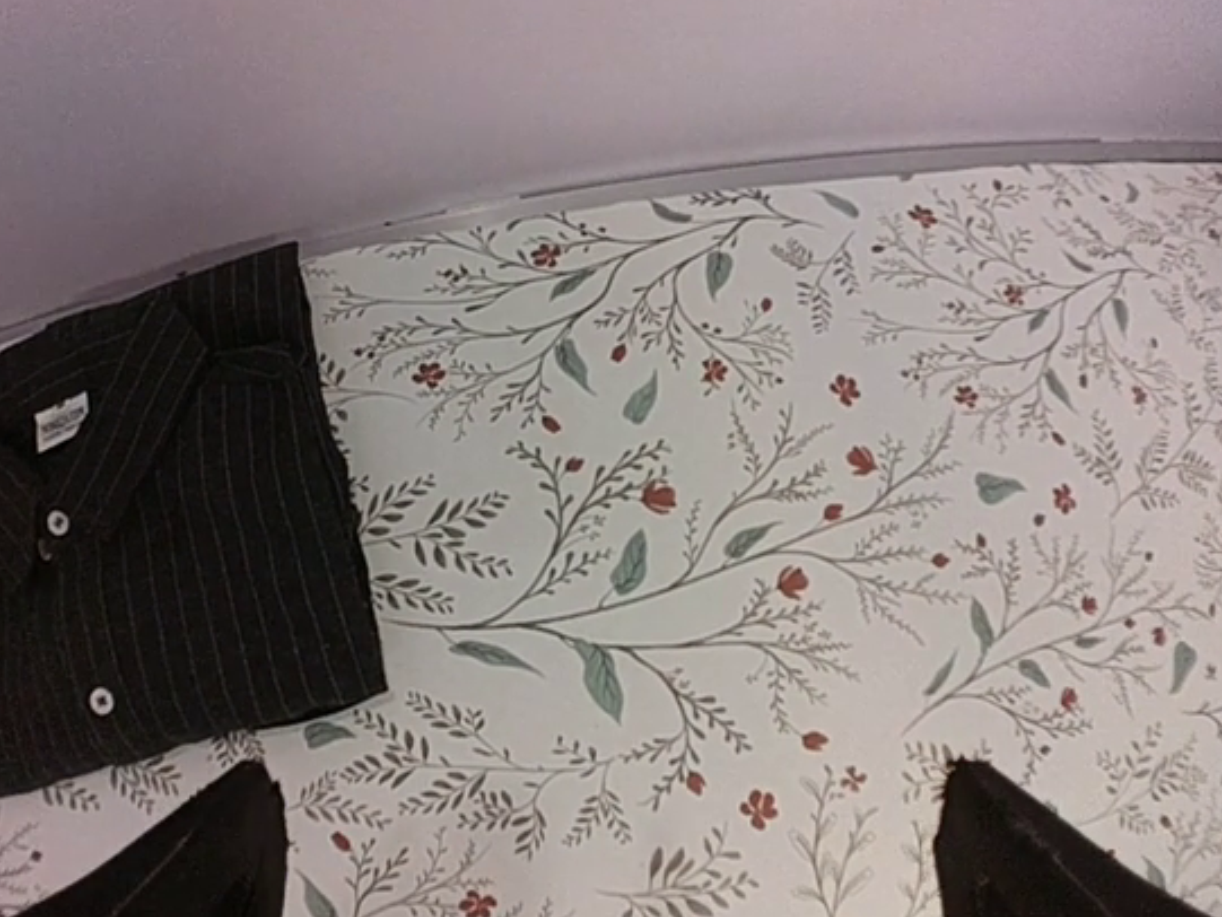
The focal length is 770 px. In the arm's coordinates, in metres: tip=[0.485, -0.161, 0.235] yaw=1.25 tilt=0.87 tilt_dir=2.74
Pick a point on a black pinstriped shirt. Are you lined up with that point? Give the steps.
Black pinstriped shirt: at (145, 586)
Going straight down, the gripper lands at: (562, 770)
Offset right in the image ≈ -0.181 m
Offset up in the image ≈ 0.062 m
Image right, in the arm's axes = (cos(yaw), sin(yaw)) = (cos(1.25), sin(1.25)) = (0.315, 0.949)
Image up, in the arm's axes = (-sin(yaw), cos(yaw)) = (-0.949, 0.315)
Move = offset right × image right + offset up × image up = -0.181 × (0.315, 0.949) + 0.062 × (-0.949, 0.315) = (-0.116, -0.152) m
New position = tip + move = (0.485, -0.161) + (-0.116, -0.152) = (0.369, -0.313) m
Length of the move = √((-0.116)² + (-0.152)²) = 0.191 m
Lined up (within 0.02 m)? 0.191 ≥ 0.02, so no
